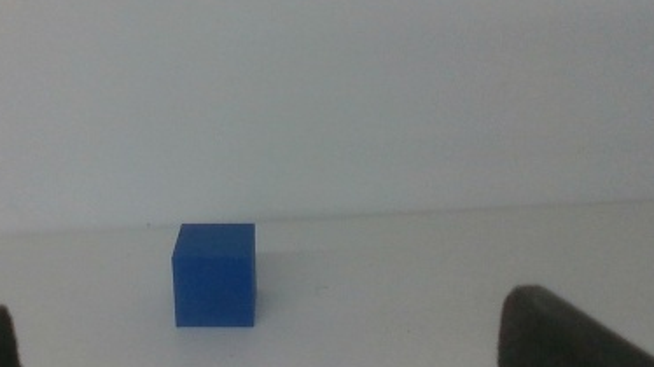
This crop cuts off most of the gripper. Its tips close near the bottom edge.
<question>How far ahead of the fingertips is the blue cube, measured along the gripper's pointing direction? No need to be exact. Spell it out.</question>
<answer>Thirty-four centimetres</answer>
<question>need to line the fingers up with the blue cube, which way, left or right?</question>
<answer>Left</answer>
